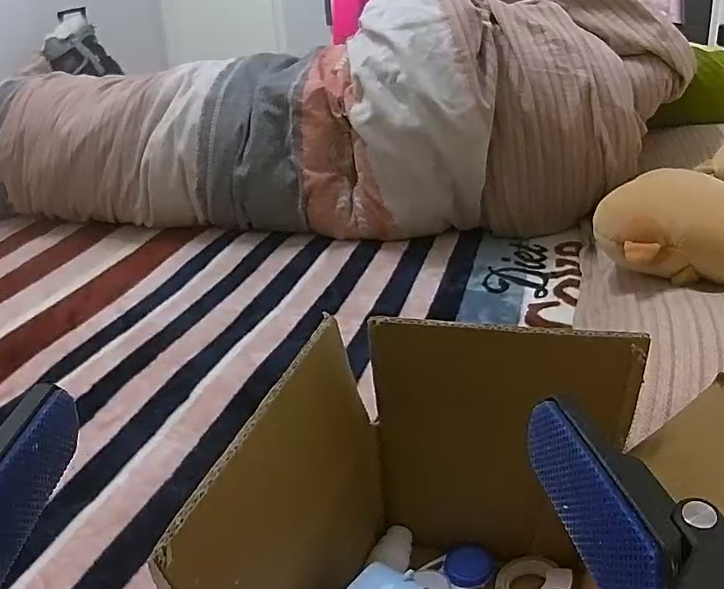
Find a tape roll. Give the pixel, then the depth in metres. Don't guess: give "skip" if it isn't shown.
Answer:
533,582, 0.279 m
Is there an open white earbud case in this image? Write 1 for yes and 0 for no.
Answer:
0
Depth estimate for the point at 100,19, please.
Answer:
2.703 m
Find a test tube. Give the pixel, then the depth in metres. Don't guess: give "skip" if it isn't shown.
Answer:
skip
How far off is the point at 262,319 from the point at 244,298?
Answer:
0.060 m
